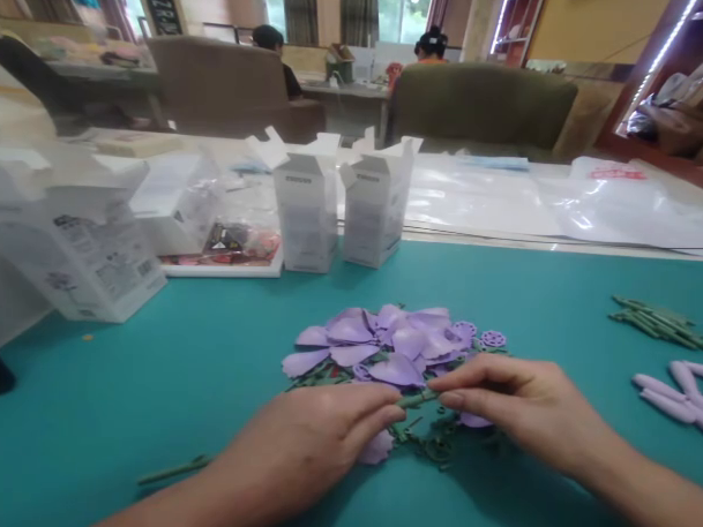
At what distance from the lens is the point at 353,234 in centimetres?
48.9

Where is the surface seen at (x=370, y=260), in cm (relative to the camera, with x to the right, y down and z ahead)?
(2.9, -0.6, 51.4)

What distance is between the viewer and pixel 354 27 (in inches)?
212.91

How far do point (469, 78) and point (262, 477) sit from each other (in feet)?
5.499

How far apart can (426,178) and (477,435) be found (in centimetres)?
82.5

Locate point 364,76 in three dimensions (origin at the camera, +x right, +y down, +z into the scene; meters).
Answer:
(0.161, -2.681, 3.925)

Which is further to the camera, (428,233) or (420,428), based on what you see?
(428,233)

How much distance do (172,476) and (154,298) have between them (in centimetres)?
28.0

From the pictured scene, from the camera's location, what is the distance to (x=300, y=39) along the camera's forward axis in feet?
18.389

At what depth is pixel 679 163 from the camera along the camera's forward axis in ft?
2.868

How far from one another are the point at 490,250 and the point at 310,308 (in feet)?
1.070

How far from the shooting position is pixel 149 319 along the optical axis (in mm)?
436

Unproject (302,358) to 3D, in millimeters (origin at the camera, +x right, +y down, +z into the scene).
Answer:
(-45, 124, 367)

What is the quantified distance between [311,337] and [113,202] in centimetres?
26.0

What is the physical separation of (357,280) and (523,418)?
12.63 inches

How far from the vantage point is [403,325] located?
1.280ft

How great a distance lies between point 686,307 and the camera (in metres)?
0.453

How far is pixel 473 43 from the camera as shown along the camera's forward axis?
4.979m

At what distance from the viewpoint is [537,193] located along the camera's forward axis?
32.43 inches
